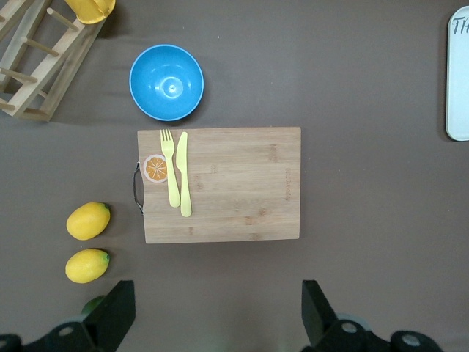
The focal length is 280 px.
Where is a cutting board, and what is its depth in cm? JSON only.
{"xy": [220, 184], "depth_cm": 58.4}
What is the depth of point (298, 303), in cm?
64.5
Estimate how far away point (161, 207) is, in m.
0.584
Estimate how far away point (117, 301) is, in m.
0.129
